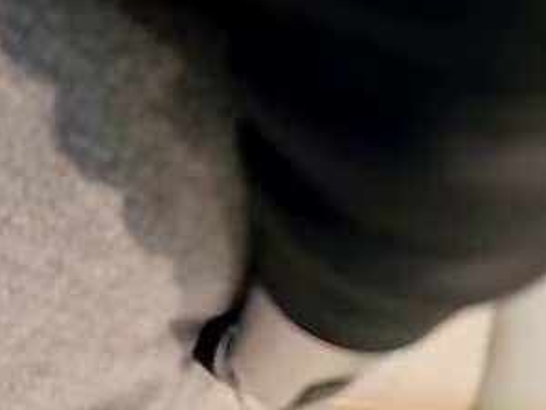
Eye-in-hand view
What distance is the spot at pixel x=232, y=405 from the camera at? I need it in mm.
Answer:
100mm
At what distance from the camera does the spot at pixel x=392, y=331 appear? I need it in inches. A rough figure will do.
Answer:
3in
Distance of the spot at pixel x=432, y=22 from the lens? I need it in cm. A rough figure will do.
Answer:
5cm
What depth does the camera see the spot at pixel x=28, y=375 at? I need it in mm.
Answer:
69mm
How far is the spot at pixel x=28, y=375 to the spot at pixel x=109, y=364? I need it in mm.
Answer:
12mm
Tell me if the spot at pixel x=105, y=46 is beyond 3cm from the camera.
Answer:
Yes
